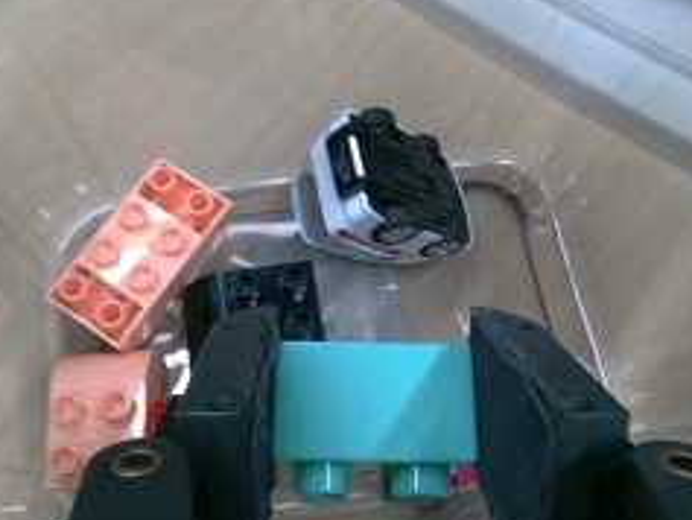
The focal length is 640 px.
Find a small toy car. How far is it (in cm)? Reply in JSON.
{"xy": [389, 217], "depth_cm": 19.5}
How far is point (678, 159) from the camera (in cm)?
26.5
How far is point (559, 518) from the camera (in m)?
0.08
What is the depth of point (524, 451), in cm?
8.3
